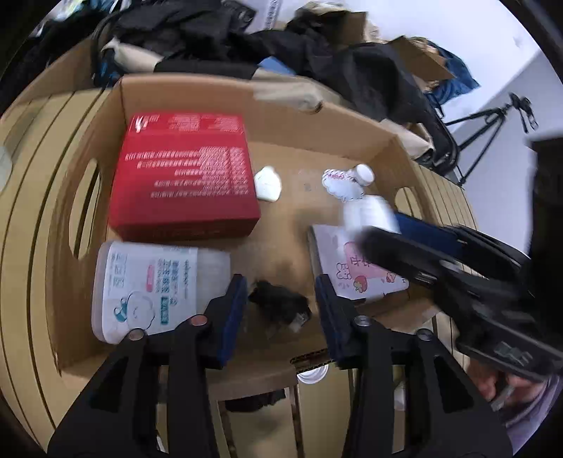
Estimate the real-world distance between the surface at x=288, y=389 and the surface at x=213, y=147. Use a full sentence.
From the surface at x=288, y=389 to the surface at x=213, y=147 it is 201 millimeters.
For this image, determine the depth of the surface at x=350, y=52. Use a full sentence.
The z-distance from the camera to the surface at x=350, y=52 is 254 millimeters.
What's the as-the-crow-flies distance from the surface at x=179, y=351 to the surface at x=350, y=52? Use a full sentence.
The Euclidean distance from the surface at x=179, y=351 to the surface at x=350, y=52 measures 402 millimeters.
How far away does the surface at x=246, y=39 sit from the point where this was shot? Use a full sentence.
By my estimate, the surface at x=246, y=39 is 278 millimeters from the camera.
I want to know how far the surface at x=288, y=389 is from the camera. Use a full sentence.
The surface at x=288, y=389 is at a depth of 139 millimeters.
